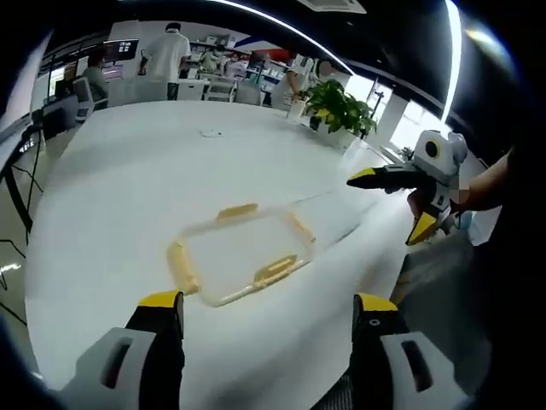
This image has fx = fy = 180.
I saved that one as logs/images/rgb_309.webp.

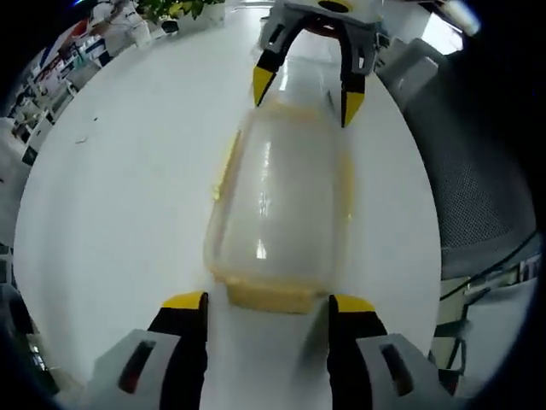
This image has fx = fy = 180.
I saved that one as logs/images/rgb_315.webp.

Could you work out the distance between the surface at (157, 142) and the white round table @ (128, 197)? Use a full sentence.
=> The white round table @ (128, 197) lies at a distance from the surface at (157, 142) of about 7.5 cm.
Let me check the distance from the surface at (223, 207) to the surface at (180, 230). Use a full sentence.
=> Measured point to point, the surface at (223, 207) and the surface at (180, 230) are 4.4 cm apart.
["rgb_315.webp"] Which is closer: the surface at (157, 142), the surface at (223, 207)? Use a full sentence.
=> Of the surface at (157, 142) and the surface at (223, 207), the shallower in depth is the surface at (223, 207).
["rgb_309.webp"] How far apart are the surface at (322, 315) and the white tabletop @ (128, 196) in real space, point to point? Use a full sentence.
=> The white tabletop @ (128, 196) lies at a distance from the surface at (322, 315) of about 33.2 cm.
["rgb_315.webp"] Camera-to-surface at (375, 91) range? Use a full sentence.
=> Seen from the camera, the surface at (375, 91) lies at a depth of 23.5 cm.
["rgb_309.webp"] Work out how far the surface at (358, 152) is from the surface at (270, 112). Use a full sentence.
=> The surface at (358, 152) and the surface at (270, 112) sit about 62.2 cm from each other.
